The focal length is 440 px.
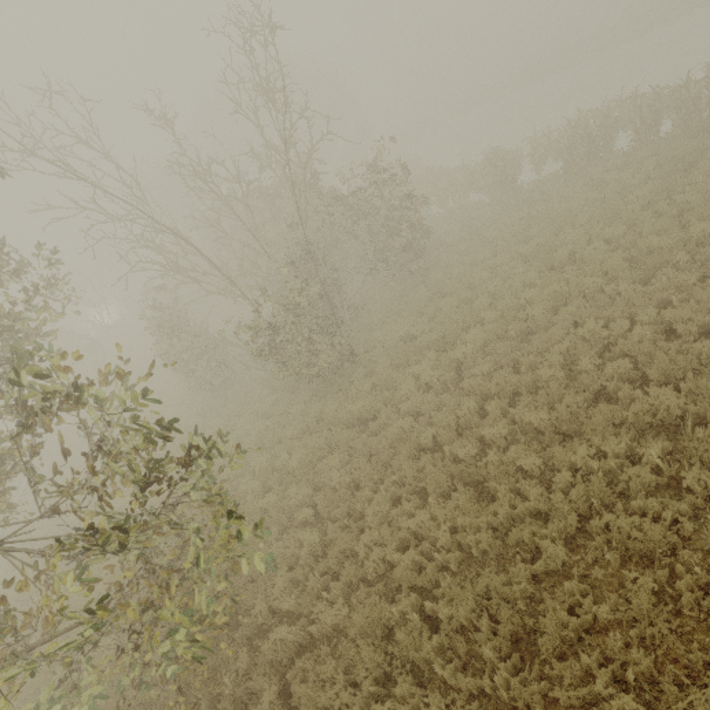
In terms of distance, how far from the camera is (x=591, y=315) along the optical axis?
376 inches

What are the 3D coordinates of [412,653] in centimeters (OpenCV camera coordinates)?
(82, 424, 610)

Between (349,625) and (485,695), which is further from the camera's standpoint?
(349,625)

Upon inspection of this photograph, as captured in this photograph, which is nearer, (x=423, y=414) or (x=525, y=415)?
(x=525, y=415)

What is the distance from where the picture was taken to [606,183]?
15959 mm

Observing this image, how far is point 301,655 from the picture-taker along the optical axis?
24.5 ft

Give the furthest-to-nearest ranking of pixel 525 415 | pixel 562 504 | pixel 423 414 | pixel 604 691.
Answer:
pixel 423 414, pixel 525 415, pixel 562 504, pixel 604 691

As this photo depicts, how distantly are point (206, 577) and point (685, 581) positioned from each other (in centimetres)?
896

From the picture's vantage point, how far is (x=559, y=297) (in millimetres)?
11486

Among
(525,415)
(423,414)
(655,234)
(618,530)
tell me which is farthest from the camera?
(655,234)

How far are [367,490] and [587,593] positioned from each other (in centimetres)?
450

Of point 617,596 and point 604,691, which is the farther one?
point 617,596

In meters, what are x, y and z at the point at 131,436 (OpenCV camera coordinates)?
(-2.24, 0.82, 4.45)

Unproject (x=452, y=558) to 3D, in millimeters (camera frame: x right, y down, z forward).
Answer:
(1636, 3407, 7203)

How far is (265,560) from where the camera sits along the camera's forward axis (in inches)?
151

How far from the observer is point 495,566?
22.7 ft

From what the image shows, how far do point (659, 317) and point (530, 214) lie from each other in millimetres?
9762

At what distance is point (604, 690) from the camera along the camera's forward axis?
487cm

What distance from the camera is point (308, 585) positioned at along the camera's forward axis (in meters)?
8.34

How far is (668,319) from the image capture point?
28.3 feet

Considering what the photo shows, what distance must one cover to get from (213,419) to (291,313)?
21.5 ft

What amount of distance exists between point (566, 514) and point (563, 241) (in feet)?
33.5
